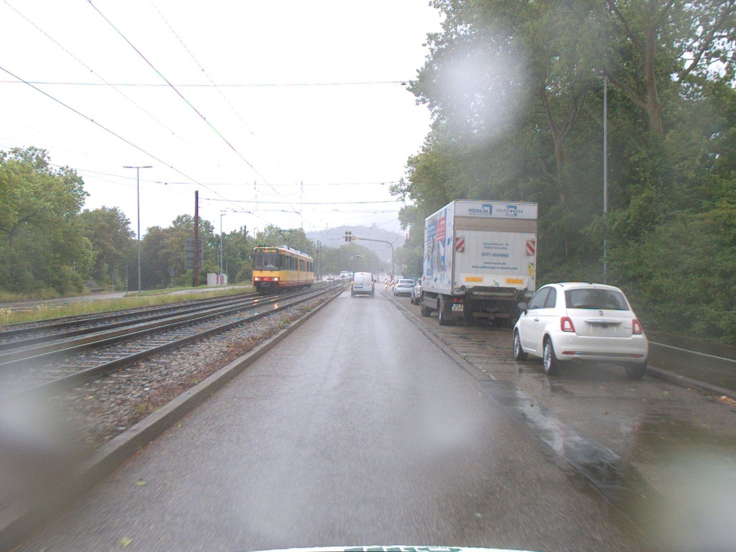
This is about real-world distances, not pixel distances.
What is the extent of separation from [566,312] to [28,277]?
202 ft

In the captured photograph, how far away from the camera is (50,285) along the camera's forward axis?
72138 mm

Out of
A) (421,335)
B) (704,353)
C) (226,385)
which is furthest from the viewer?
(421,335)

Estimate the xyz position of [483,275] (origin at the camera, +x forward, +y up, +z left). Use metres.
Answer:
(22.33, 0.00, -3.48)

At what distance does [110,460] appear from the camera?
18.5ft

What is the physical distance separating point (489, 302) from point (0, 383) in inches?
606

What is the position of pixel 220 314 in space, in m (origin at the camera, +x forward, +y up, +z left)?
(26.70, -1.34, 5.32)

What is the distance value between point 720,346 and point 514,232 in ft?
24.0

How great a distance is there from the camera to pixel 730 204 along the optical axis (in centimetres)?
1908

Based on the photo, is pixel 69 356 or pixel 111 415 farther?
pixel 69 356

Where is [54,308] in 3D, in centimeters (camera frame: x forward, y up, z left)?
(2425, -102, 1027)

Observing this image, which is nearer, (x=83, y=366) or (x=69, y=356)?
(x=83, y=366)

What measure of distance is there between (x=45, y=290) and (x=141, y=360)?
63543 mm

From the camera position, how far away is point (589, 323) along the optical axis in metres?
12.1

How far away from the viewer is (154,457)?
6.23m

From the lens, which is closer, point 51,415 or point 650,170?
point 51,415

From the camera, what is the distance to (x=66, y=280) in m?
77.0

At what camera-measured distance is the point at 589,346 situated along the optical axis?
12.0 metres

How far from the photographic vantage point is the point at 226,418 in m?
7.88

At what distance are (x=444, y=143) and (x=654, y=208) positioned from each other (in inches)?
1443

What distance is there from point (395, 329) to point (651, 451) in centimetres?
1168

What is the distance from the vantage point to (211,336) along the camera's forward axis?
17794 mm

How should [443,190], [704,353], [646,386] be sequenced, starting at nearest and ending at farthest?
1. [646,386]
2. [704,353]
3. [443,190]
